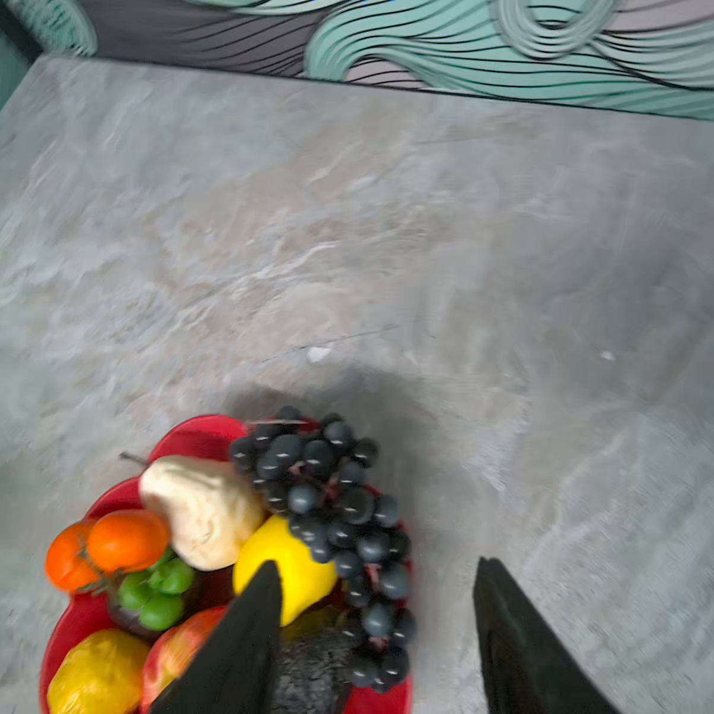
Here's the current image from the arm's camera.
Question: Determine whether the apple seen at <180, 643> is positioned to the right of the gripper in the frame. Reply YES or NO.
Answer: NO

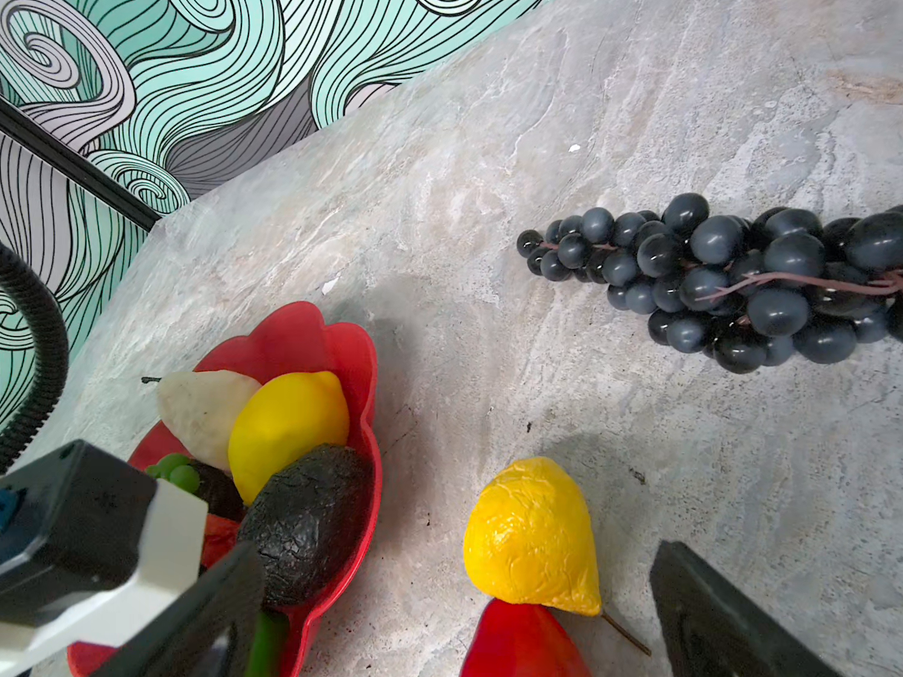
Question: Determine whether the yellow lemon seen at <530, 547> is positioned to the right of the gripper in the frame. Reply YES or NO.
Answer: YES

